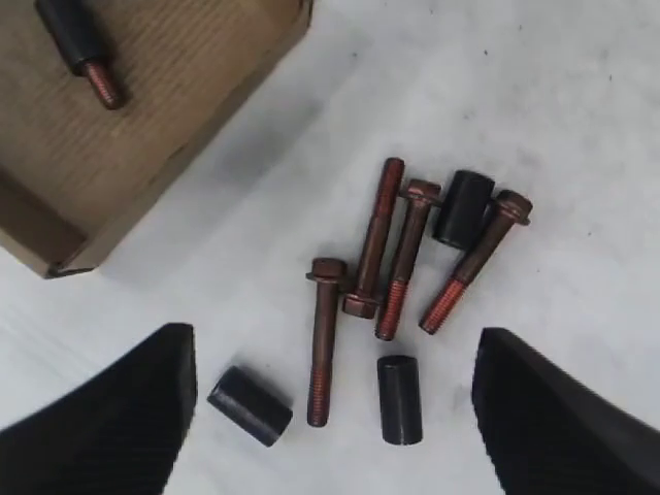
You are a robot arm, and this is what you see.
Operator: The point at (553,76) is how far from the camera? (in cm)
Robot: 24.2
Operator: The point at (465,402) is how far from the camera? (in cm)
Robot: 23.3
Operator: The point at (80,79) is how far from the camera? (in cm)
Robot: 22.8
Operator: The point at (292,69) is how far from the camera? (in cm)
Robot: 23.6
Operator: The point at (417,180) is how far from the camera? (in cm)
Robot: 22.7
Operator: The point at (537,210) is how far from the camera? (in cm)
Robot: 23.8
